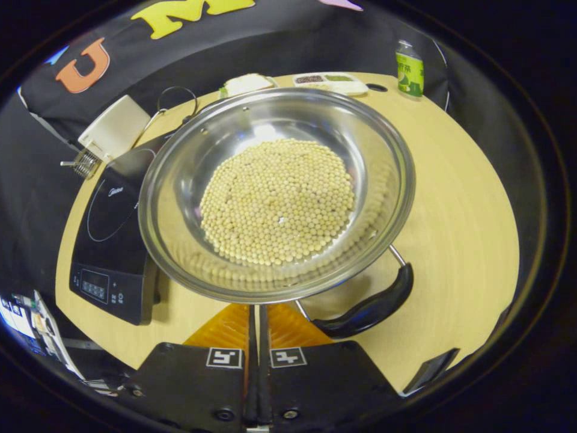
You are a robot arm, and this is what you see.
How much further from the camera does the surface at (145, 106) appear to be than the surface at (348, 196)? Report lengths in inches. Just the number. 9.8
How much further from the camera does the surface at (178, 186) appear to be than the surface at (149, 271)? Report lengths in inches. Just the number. 1.3
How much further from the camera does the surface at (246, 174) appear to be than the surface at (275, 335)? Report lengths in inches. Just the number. 5.1
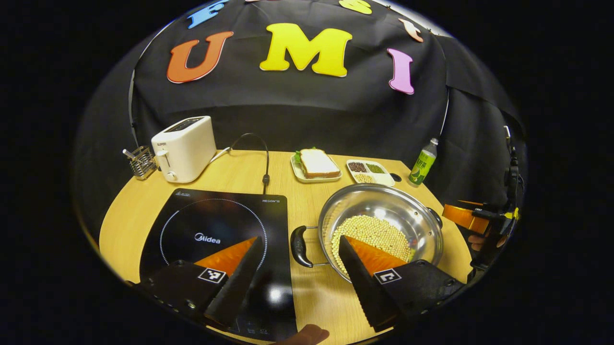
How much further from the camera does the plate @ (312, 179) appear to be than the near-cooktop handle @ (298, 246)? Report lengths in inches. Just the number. 9.1
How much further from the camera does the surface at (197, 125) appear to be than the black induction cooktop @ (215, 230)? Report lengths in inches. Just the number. 5.2
